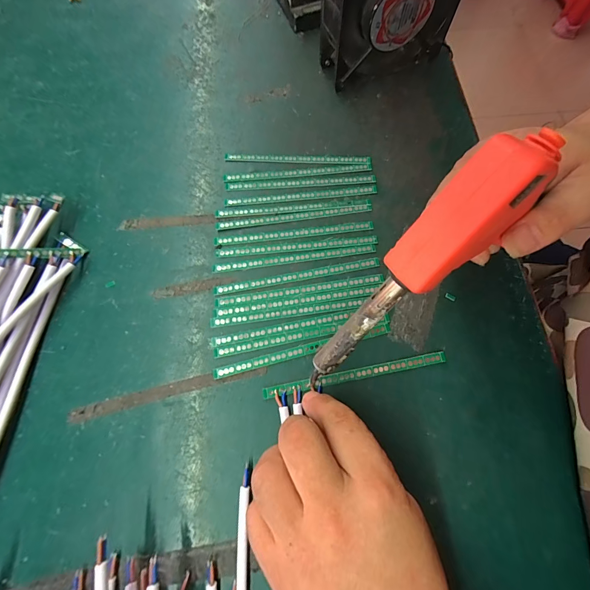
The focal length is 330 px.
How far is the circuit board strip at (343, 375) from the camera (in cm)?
23.9
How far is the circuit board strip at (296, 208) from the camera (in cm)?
28.5
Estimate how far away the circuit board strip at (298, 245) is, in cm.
27.2
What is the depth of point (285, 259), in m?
0.27
